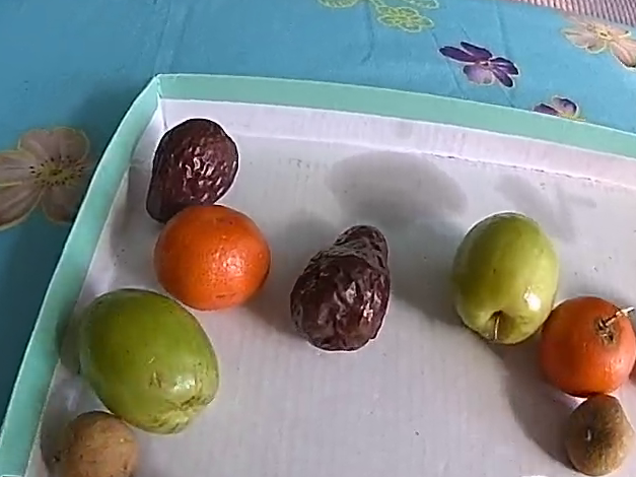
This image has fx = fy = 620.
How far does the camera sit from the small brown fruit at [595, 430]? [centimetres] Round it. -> roughly 18 cm
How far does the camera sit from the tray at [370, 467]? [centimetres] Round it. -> roughly 19 cm
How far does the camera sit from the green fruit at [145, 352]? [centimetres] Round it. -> roughly 17 cm
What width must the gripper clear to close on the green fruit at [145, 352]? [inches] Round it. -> roughly 2 in
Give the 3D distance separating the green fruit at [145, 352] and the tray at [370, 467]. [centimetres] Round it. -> roughly 8 cm
